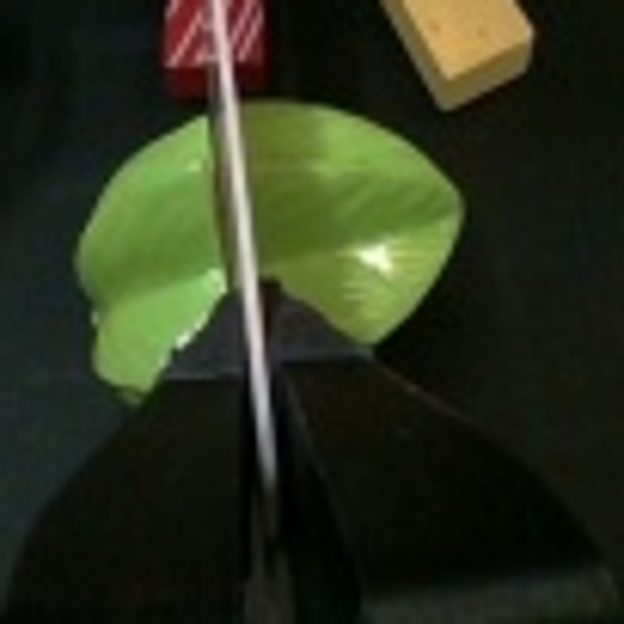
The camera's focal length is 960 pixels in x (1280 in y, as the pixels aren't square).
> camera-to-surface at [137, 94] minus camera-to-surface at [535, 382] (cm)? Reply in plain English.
Something like 3.1 centimetres.
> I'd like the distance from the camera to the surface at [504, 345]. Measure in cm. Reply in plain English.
Roughly 20.7 centimetres from the viewpoint.
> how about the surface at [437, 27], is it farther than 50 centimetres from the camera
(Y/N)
N.
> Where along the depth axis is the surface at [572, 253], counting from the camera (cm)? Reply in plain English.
Around 21.6 centimetres.
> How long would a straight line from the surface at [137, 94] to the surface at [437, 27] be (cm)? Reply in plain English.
roughly 7.5 centimetres
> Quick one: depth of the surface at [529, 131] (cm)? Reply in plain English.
It's about 22.9 centimetres away.
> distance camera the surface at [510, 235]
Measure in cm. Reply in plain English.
That's 21.8 centimetres.
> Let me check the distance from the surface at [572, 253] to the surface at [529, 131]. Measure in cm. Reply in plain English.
Around 2.7 centimetres, point to point.
